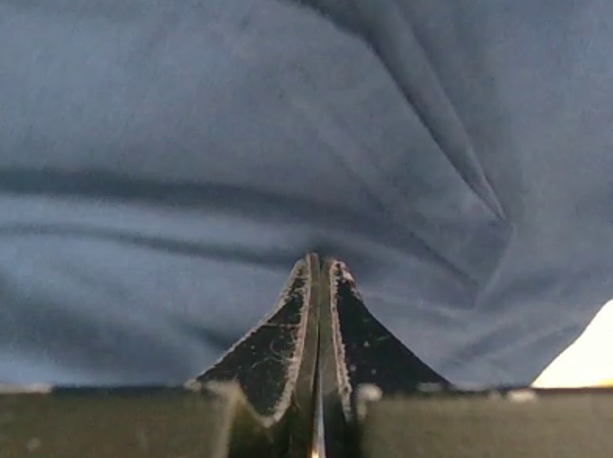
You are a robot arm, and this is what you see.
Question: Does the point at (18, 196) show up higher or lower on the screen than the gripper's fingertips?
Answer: The point at (18, 196) is higher in the picture.

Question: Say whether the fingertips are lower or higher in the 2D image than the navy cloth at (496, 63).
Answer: In the 2D image, the fingertips appear lower than the navy cloth at (496, 63).

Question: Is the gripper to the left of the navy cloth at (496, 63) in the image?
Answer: Yes.

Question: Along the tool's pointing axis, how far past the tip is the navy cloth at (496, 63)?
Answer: Around 4.2 centimetres forward.

